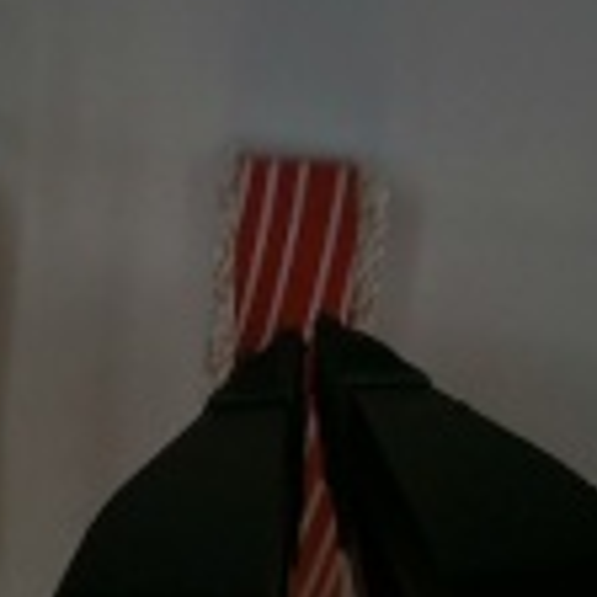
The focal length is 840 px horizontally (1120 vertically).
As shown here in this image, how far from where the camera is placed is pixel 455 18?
0.191 m

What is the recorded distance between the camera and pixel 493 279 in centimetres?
20.1

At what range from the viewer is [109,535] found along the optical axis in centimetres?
8.4

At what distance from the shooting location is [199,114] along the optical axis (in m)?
0.196

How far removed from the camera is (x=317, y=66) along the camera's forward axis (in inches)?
7.63

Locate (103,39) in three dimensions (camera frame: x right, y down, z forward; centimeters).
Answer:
(-4.6, -4.6, 19.4)

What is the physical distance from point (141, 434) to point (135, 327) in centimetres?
2.1

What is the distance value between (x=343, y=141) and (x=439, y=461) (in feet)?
0.360

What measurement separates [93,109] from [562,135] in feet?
0.361

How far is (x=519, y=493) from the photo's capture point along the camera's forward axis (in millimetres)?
87

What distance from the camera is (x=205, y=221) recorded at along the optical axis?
20.1 cm

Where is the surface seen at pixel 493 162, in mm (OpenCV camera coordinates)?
(45, -24, 196)

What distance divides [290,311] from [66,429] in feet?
0.226

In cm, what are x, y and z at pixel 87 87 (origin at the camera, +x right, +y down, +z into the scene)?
(-5.0, -3.7, 19.6)

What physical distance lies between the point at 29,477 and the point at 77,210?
0.054 m

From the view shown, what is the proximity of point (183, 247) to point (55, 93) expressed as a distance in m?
0.041

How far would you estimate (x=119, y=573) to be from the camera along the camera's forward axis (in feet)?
0.257

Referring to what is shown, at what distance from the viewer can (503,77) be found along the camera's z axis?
0.193 meters
